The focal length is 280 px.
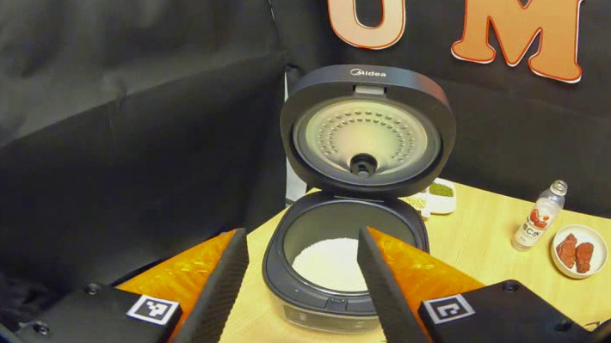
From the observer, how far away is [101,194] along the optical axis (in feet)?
2.018

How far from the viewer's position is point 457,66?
57.3 centimetres

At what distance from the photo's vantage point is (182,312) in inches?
2.94

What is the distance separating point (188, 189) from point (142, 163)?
243mm

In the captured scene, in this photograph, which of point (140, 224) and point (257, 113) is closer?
point (140, 224)

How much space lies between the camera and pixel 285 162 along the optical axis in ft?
4.502

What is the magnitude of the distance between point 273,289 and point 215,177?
75.6cm

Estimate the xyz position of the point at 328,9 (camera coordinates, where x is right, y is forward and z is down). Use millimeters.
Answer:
(84, 787, -623)

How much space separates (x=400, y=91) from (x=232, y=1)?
81.7 cm

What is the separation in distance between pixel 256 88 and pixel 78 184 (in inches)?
28.19

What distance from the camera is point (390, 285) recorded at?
0.319 feet

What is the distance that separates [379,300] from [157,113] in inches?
29.70

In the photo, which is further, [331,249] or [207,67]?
[207,67]

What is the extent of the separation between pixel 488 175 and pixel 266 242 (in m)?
0.610

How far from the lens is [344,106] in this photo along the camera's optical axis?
0.305 metres

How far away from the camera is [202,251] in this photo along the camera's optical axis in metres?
0.121

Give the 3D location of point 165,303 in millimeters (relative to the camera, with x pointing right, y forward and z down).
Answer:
(-44, 73, 52)

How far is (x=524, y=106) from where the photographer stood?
492 millimetres

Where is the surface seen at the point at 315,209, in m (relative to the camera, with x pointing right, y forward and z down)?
(0.016, 0.450, 0.072)

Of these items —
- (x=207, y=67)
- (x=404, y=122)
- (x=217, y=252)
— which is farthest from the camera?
(x=207, y=67)

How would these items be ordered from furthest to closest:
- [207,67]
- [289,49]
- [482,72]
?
[289,49] → [207,67] → [482,72]

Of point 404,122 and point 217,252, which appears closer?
point 217,252

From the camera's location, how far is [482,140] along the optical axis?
62.0 centimetres
